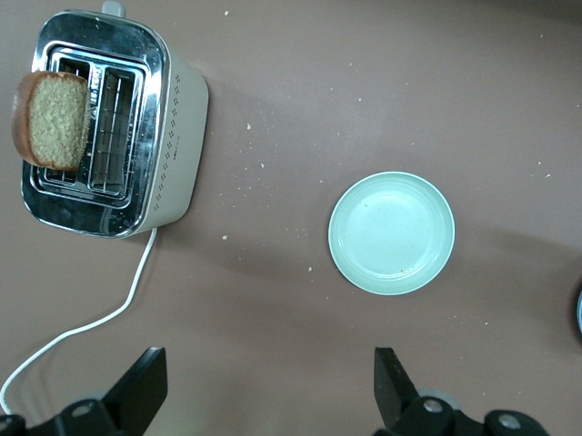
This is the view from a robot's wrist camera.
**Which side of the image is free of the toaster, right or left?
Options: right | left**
right

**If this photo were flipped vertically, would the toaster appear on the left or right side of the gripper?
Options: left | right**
left

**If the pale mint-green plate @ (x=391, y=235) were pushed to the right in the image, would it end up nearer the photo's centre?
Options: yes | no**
no

